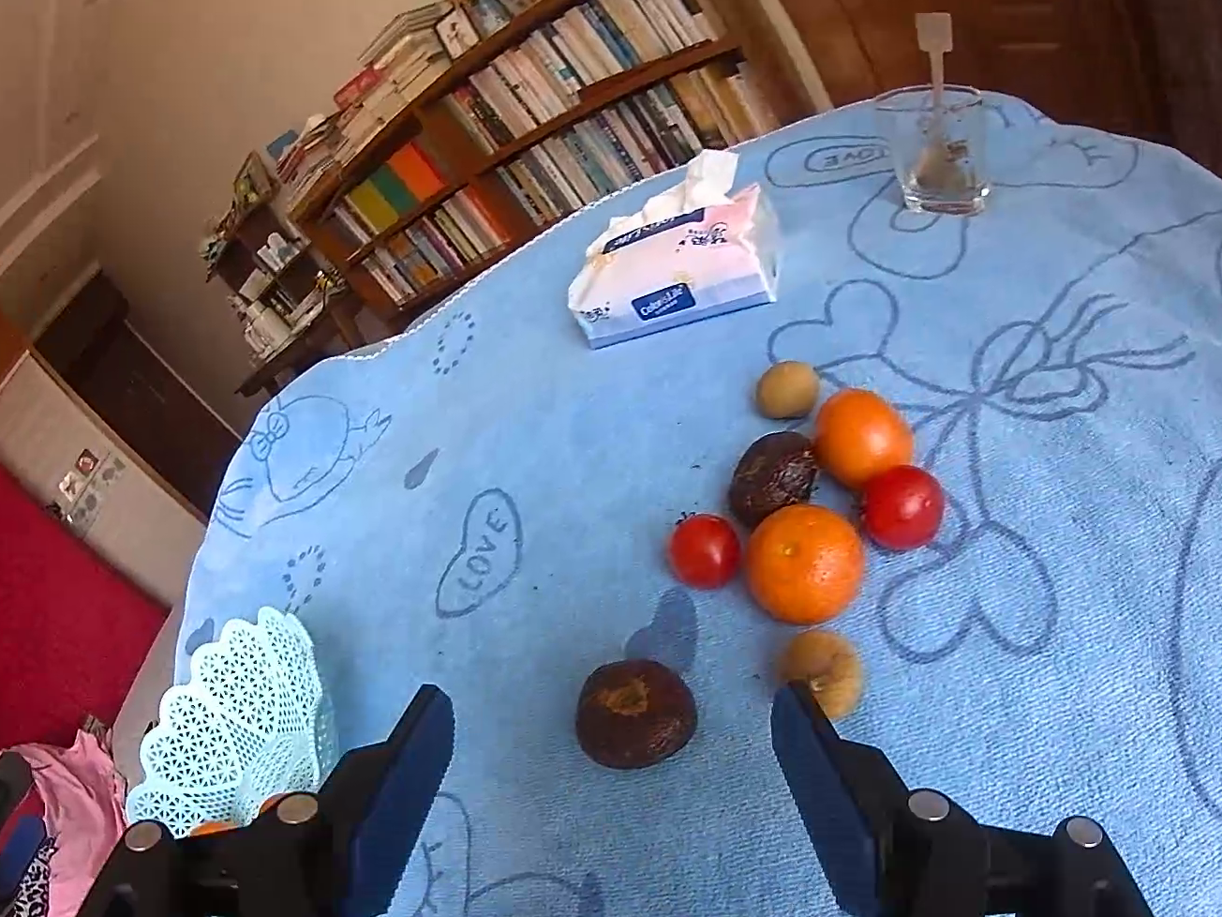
**To centre the cloth seen at 1087,674 in a zoomed-in view, which direction should the image itself be dragged, right or left?**
left

**With image x growing to the right, if the target is the small brown fruit seen at 825,669 and the gripper is at the dark round fruit seen at 634,714, is the error (target x minus gripper x) positive or negative?**
positive

**In a mirrored copy of this image, which would be further left, the small brown fruit seen at 825,669 or the dark round fruit seen at 634,714?**
the small brown fruit

**For someone facing the lens head-on, which arm, left or right, could reach the cloth seen at 1087,674 without crossing their body?**
left

